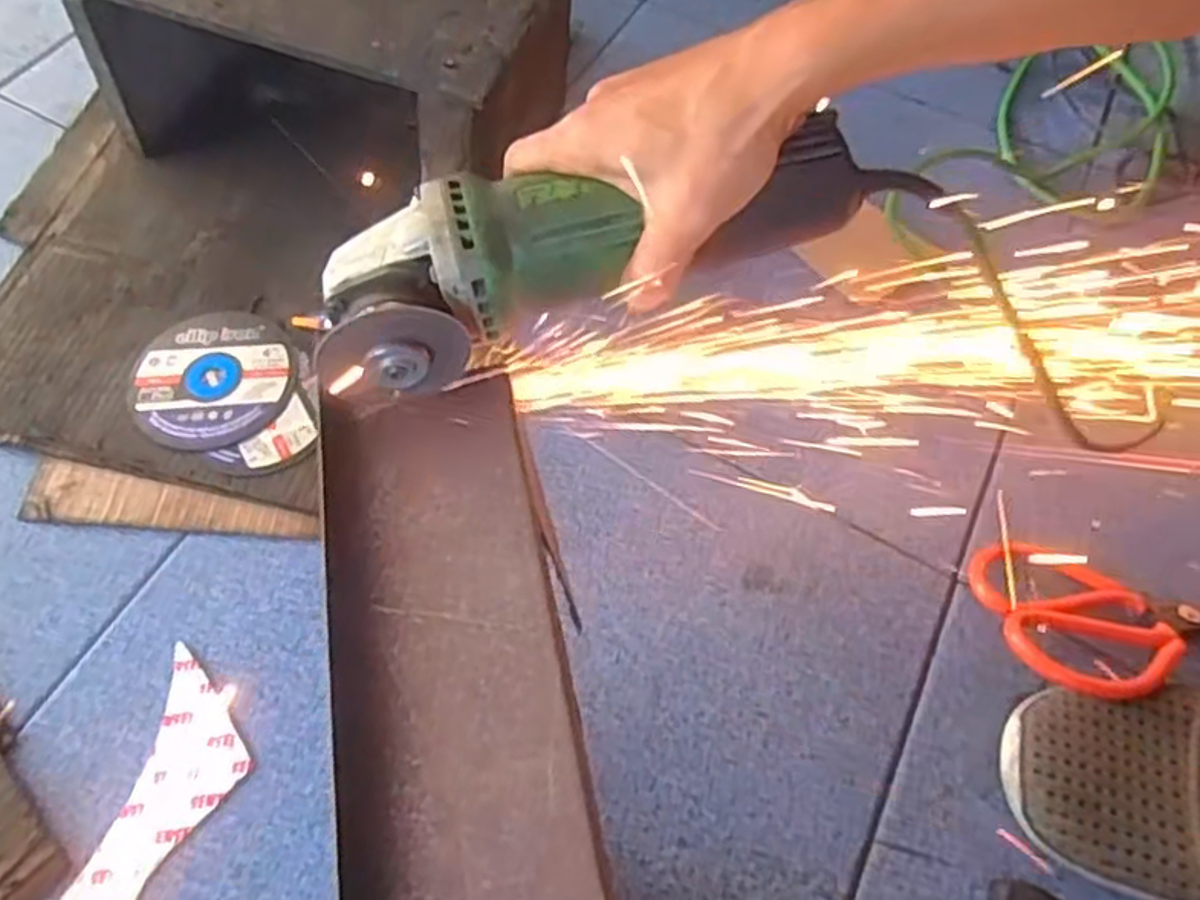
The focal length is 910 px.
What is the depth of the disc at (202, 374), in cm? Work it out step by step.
Endpoints: (130, 381), (296, 381)
True size ≈ 10.6 cm
Apparent size = 296 - 130 = 166 px
Depth = focal length × true size / apparent size = 910 × 10.6 / 166 = 58.1 cm
